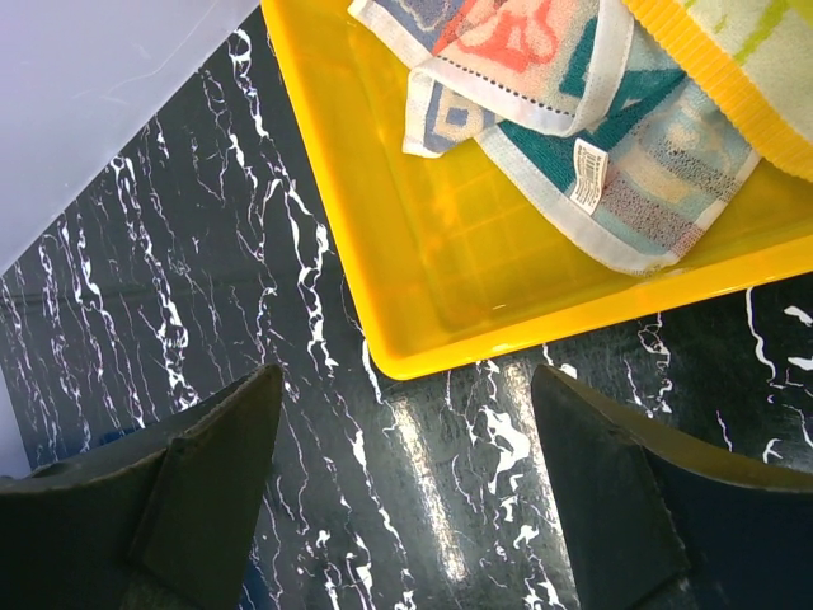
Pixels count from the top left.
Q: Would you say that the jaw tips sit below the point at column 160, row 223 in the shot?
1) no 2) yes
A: 2
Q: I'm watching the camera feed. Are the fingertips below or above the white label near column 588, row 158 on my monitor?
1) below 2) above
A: 1
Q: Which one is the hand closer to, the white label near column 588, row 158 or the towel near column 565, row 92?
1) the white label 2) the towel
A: 1
